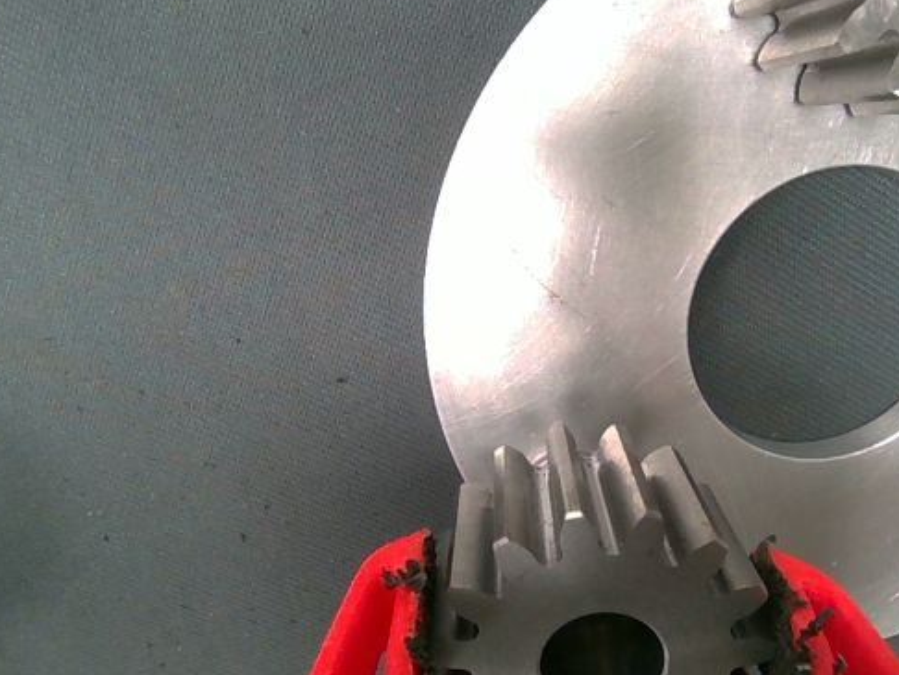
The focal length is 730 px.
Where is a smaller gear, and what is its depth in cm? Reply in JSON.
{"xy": [592, 635], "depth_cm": 9.2}
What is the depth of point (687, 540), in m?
0.082
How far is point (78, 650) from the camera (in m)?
0.141
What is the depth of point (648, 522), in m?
0.079
